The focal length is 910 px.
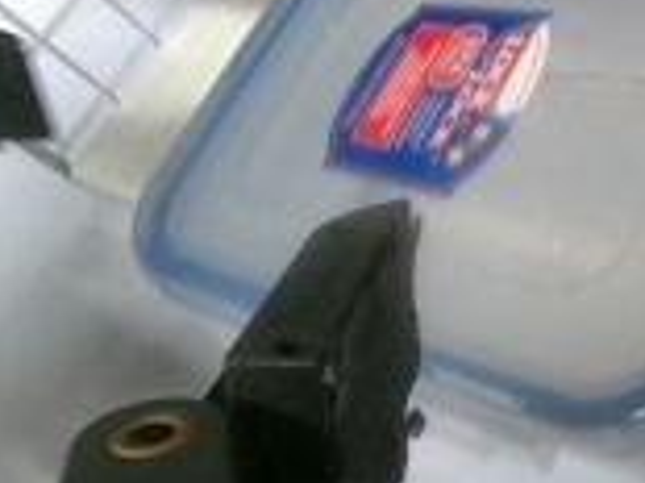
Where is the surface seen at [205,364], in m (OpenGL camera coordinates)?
(-0.029, -0.033, -0.255)

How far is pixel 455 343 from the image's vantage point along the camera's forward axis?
0.12 meters

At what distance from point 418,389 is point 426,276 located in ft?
0.05

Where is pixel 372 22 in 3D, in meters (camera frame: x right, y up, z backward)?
(0.010, 0.042, -0.174)

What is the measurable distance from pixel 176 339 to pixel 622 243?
0.17 m

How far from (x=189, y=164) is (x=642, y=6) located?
3.68 inches

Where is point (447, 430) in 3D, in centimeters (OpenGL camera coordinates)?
(2.7, -4.1, -19.7)

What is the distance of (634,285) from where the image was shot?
0.11m

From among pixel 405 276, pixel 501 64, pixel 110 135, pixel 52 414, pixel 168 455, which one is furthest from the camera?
pixel 110 135

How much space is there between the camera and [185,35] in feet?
1.06

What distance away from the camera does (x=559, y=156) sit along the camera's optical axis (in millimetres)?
128

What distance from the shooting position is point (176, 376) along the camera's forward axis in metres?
0.26

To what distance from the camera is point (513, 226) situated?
0.418ft

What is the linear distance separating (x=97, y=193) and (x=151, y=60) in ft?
0.17

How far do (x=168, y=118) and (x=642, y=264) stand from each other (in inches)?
8.37

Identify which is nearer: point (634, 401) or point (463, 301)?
point (634, 401)

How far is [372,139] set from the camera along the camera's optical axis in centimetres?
15.6

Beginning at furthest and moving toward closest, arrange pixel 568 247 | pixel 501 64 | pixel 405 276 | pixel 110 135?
pixel 110 135, pixel 501 64, pixel 568 247, pixel 405 276

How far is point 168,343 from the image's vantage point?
26.8 centimetres

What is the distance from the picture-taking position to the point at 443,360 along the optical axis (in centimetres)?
12.5

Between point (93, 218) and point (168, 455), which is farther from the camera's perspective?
point (93, 218)

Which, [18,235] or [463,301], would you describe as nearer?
[463,301]

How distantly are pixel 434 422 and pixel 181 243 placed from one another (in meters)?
0.07
